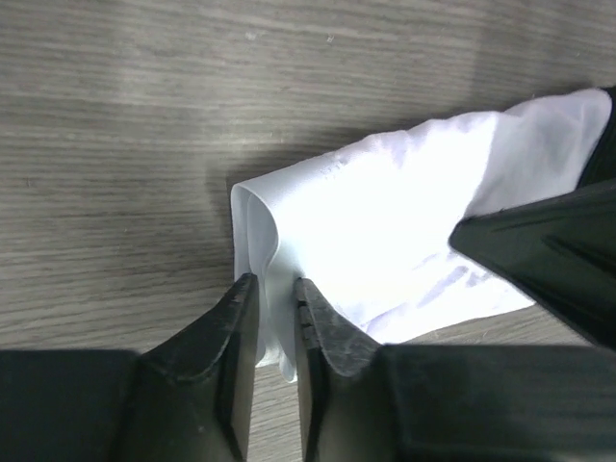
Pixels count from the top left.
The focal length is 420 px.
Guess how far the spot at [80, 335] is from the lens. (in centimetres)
Close to 13cm.
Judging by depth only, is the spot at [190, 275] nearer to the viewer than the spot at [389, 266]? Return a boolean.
true
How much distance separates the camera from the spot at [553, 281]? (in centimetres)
Somewhere near 16cm.
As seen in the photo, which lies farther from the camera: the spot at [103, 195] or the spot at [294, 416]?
The spot at [294, 416] is deeper.
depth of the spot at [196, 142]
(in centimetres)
About 13cm from the camera.
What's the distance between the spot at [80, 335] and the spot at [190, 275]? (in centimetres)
I'd say 4cm.
